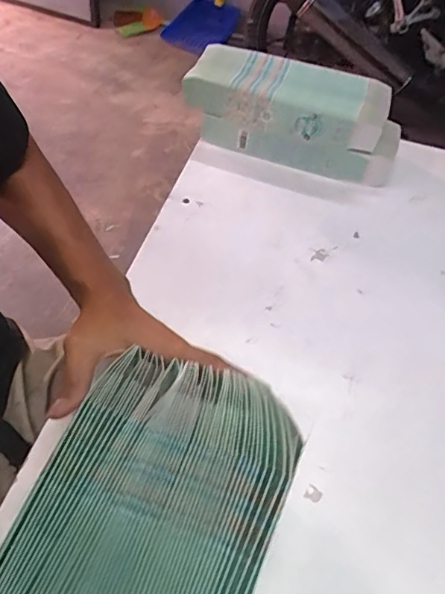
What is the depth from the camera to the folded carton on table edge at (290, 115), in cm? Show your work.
Edge pixels: (181, 86), (400, 138)
Real span across the view ≈ 29.3 cm
Span in the image = √((400 - 181)² + (138 - 86)²) = 225 px
Focal length ≈ 480 px
Distance from the camera = focal length · real span / span in the image = 480 · 29.3 / 225 = 62.5 cm
